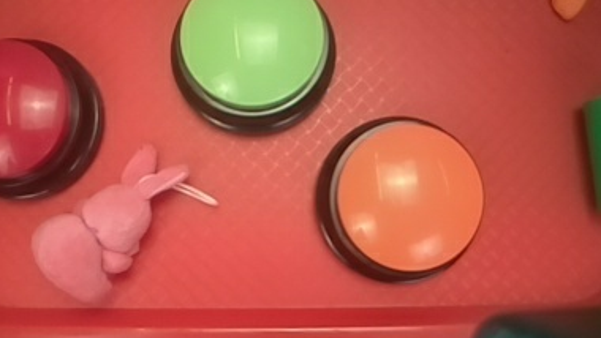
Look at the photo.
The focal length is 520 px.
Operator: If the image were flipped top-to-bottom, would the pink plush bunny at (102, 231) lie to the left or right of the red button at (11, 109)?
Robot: right
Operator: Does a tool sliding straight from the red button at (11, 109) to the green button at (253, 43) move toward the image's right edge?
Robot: yes
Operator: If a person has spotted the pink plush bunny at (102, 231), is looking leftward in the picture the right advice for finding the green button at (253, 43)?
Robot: no
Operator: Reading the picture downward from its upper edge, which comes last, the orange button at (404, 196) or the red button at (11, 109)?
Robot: the orange button
